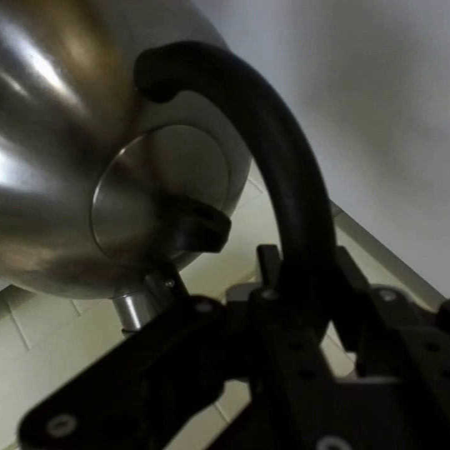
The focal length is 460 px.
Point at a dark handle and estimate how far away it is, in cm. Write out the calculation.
Pixel: (183, 66)
Opposite edges: (173, 43), (334, 267)
Span in the image = √((334 − 173)² + (267 − 43)²) = 276 px
True span ≈ 9.2 cm
Depth = focal length × true span ÷ span in the image = 460 × 9.2 ÷ 276 = 15.3 cm
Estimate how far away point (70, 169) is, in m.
0.190
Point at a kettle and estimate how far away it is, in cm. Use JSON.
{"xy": [66, 163], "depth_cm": 18.9}
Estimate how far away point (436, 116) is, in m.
0.428
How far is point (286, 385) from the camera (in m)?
0.085
